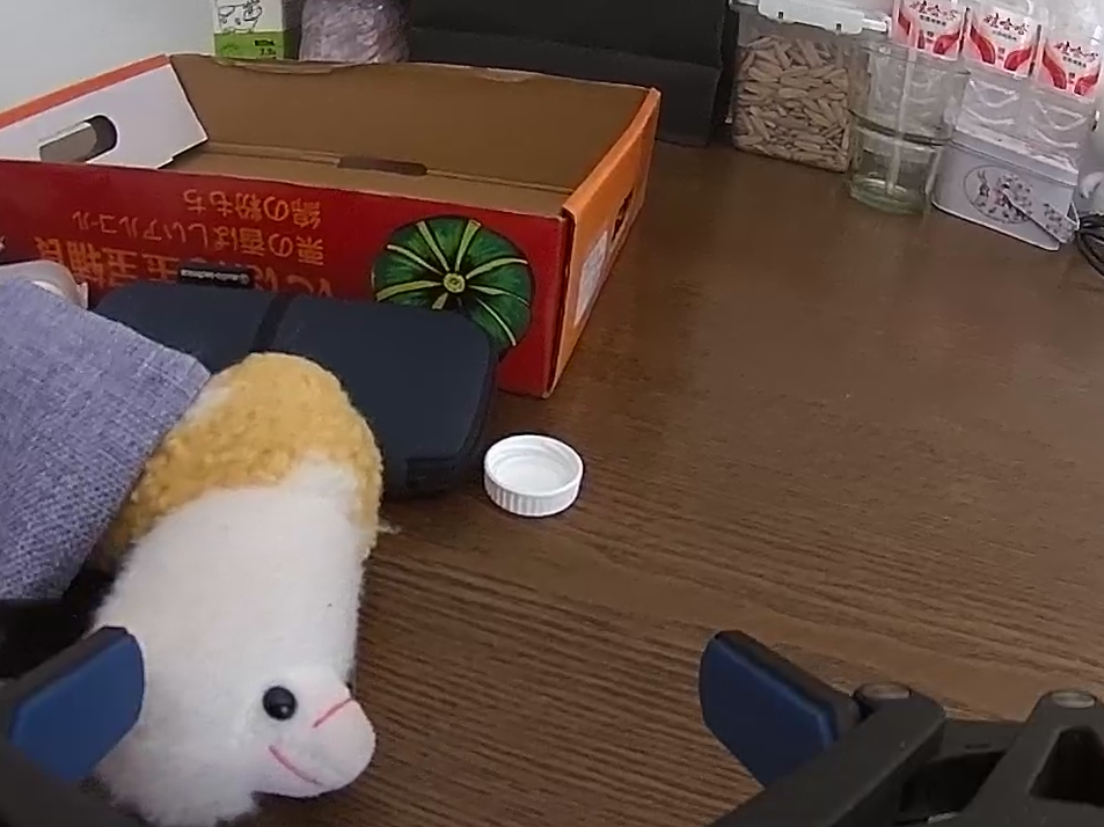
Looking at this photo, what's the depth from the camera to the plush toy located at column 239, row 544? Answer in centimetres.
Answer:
17.7 cm.
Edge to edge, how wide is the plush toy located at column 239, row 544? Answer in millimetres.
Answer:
55 mm.
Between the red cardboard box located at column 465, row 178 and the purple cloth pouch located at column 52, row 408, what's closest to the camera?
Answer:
The purple cloth pouch.
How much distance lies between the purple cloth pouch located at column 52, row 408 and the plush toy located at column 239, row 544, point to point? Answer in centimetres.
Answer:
7.2 cm.
